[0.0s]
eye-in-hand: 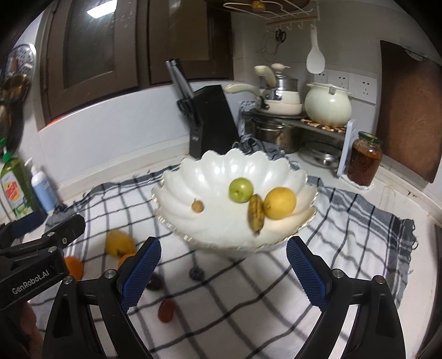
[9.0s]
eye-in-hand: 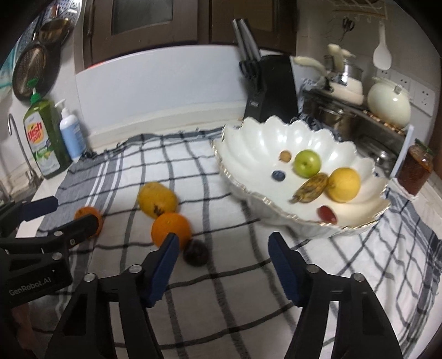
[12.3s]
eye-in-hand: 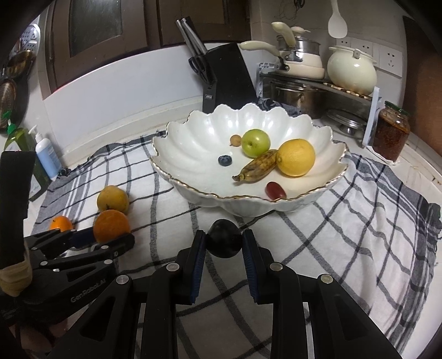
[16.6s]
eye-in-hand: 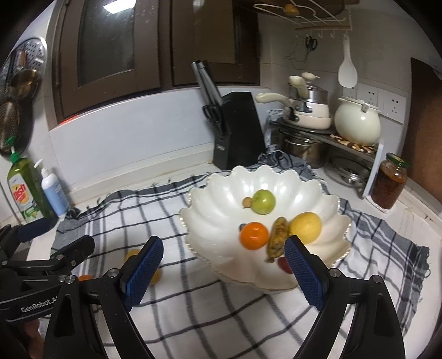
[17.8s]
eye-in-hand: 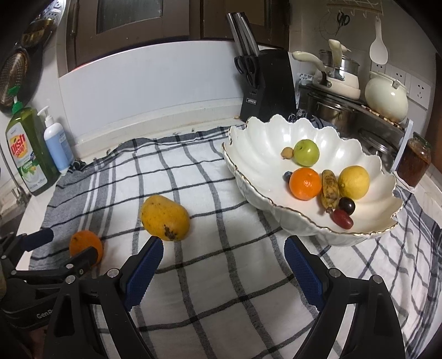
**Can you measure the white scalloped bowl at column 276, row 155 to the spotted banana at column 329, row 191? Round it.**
13 centimetres

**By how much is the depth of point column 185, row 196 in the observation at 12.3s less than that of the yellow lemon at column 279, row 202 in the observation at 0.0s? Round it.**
9 centimetres

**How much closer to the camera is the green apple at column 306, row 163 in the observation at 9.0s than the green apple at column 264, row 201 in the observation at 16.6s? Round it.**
7 centimetres

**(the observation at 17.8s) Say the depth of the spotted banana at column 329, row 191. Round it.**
20 centimetres

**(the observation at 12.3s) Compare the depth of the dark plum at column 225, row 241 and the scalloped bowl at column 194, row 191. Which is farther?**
the scalloped bowl

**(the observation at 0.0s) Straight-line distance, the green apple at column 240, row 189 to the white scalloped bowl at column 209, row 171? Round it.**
11 centimetres

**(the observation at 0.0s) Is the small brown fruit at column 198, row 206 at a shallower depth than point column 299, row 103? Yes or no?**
yes

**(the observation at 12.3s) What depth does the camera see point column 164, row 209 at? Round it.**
22 centimetres

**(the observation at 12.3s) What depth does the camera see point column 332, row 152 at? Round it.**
21 centimetres

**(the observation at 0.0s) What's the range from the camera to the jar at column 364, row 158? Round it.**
34 centimetres

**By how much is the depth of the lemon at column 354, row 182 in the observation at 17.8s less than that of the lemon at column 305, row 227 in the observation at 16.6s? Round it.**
5 centimetres

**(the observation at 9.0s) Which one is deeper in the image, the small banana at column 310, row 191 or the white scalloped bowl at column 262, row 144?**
the white scalloped bowl

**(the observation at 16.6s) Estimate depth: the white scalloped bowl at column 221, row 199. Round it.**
35 centimetres

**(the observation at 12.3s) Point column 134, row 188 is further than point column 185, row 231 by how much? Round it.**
7 centimetres

